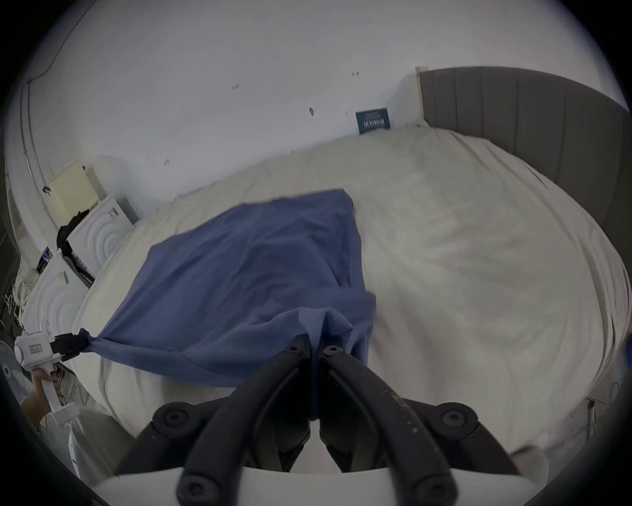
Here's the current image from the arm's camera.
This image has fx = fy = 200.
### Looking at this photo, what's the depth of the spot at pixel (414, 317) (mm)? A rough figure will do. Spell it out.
two hundred millimetres

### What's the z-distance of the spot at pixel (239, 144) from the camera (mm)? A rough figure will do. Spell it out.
nine hundred sixty-one millimetres

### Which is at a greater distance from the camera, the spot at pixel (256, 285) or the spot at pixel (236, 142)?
the spot at pixel (236, 142)

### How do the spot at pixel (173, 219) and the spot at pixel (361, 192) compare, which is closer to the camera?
the spot at pixel (361, 192)

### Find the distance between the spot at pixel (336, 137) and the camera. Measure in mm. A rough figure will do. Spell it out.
nine hundred fifty-six millimetres

